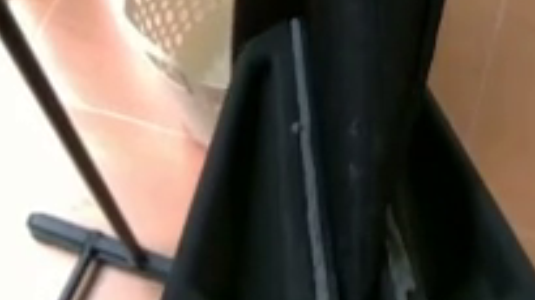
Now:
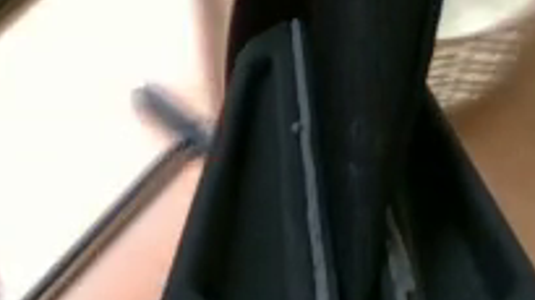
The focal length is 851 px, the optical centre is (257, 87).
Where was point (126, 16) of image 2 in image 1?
out of view
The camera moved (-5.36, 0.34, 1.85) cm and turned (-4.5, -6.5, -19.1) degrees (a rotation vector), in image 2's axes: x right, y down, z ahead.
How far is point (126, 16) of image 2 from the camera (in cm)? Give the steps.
Match in image 1: out of view, so can't triangulate
Depth ~ 147.7 cm
